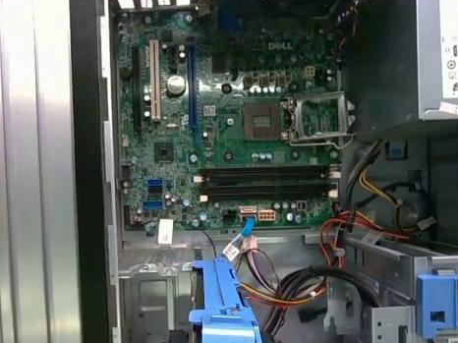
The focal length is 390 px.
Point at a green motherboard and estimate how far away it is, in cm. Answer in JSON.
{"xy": [212, 99], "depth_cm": 43.1}
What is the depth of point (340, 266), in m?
0.411
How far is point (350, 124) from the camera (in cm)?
40.7
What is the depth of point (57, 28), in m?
0.447
